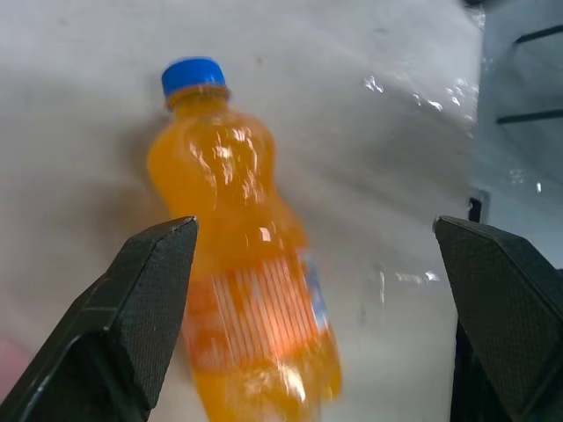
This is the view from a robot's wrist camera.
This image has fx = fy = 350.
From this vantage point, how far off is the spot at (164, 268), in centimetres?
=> 7.7 cm
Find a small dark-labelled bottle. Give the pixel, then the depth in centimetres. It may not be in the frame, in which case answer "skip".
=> skip
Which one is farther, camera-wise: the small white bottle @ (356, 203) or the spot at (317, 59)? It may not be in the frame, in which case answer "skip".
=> skip
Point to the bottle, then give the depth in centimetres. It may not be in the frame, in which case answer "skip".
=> (246, 290), 12.4 cm
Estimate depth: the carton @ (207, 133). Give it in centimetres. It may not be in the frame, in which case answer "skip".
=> skip
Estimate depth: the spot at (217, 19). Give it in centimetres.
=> 18.0 cm
